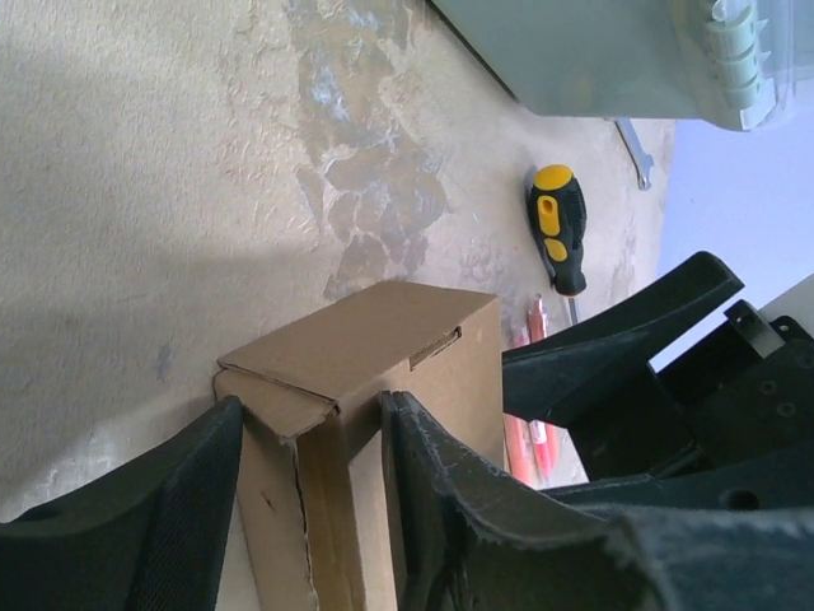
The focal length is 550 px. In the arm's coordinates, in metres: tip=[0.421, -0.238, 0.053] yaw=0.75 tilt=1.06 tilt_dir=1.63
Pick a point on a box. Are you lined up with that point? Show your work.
Box: pixel (408, 336)
Where the gripper would land if lowered vertically: (318, 400)
Offset right in the image ≈ 0.036 m
Offset up in the image ≈ 0.014 m
Image right, in the arm's axes = (cos(yaw), sin(yaw)) = (cos(0.75), sin(0.75)) = (0.732, 0.682)
Image up, in the arm's axes = (-sin(yaw), cos(yaw)) = (-0.682, 0.732)
Move = offset right × image right + offset up × image up = 0.036 × (0.732, 0.682) + 0.014 × (-0.682, 0.732) = (0.017, 0.035) m
New position = tip + move = (0.421, -0.238) + (0.017, 0.035) = (0.438, -0.203) m
Distance to move = √(0.017² + 0.035²) = 0.039 m
Lined up (within 0.02 m)? 0.039 ≥ 0.02, so no
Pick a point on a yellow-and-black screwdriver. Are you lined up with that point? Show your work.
Yellow-and-black screwdriver: pixel (555, 203)
Where the gripper would land if lowered vertically: (318, 400)
Offset right in the image ≈ 0.210 m
Offset up in the image ≈ 0.070 m
Image right, in the arm's axes = (cos(yaw), sin(yaw)) = (cos(0.75), sin(0.75)) = (0.732, 0.682)
Image up, in the arm's axes = (-sin(yaw), cos(yaw)) = (-0.682, 0.732)
Move = offset right × image right + offset up × image up = 0.210 × (0.732, 0.682) + 0.070 × (-0.682, 0.732) = (0.106, 0.194) m
New position = tip + move = (0.421, -0.238) + (0.106, 0.194) = (0.527, -0.044) m
Distance to move = √(0.106² + 0.194²) = 0.221 m
Lined up (within 0.02 m)? 0.221 ≥ 0.02, so no
